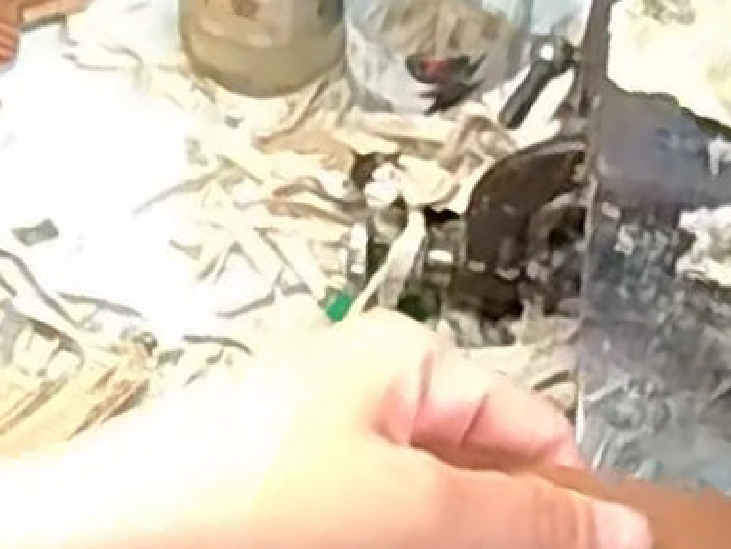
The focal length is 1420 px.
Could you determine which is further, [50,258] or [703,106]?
[50,258]

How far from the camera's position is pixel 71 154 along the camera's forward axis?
536 millimetres

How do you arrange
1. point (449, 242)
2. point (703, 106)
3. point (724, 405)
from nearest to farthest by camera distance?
point (724, 405)
point (703, 106)
point (449, 242)

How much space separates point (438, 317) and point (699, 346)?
161 mm

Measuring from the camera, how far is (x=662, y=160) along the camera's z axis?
14.75 inches

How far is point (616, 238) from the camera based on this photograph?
1.206 feet

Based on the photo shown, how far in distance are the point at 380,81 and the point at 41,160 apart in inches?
5.24

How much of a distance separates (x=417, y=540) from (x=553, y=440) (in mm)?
51

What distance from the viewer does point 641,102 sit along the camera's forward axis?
38.3cm

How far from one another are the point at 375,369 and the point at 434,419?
0.058 feet

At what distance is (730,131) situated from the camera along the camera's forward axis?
0.377m

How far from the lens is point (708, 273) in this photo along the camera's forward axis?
361 mm

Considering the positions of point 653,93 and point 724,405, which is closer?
point 724,405

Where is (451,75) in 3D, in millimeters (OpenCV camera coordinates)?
(30, -70, 501)

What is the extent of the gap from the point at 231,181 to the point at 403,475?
27.2cm

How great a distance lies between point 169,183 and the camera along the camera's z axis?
527mm

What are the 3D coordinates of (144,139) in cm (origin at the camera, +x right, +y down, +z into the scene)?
(-8.4, -5.1, 53.7)

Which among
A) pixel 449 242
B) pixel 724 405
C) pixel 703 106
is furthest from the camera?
pixel 449 242

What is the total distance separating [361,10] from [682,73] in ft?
0.620

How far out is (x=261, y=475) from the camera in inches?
10.41

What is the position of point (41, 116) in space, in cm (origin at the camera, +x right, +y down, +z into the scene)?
(-12.6, -6.1, 54.6)

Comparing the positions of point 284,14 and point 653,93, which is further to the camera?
point 284,14

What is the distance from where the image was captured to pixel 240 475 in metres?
0.264
